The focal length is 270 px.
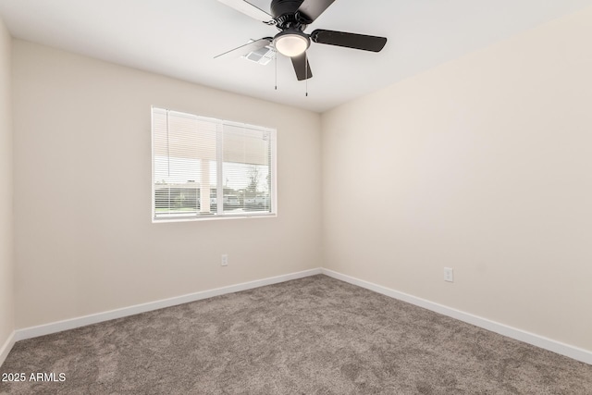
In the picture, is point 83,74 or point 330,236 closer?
point 83,74

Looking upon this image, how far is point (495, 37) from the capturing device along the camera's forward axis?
2.18 meters

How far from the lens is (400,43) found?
2281 mm

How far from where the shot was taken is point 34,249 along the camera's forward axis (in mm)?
2240

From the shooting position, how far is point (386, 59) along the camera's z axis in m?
2.54

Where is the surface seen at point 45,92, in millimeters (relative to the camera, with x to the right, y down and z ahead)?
(-2113, -891, 2289)

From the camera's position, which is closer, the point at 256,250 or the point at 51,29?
the point at 51,29

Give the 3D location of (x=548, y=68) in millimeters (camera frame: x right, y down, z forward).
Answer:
(1871, -951, 2004)

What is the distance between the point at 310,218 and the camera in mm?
4004

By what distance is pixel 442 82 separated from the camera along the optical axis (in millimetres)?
2637

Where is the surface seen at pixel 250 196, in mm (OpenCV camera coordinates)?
(-600, -12, 3549)

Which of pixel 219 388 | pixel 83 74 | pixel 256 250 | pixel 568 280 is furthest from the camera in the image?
pixel 256 250

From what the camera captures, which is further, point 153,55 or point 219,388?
point 153,55

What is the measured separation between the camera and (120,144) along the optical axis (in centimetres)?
261

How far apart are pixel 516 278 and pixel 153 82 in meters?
3.77

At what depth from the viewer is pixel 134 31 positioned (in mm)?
2105

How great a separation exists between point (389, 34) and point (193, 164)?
232 centimetres

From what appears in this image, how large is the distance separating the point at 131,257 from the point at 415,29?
320 centimetres

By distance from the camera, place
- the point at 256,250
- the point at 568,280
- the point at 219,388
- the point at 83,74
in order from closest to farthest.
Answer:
the point at 219,388, the point at 568,280, the point at 83,74, the point at 256,250

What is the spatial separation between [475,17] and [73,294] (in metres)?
3.91

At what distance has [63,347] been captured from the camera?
6.78ft

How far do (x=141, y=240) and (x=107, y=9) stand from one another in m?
1.93

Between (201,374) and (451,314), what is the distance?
7.34 ft
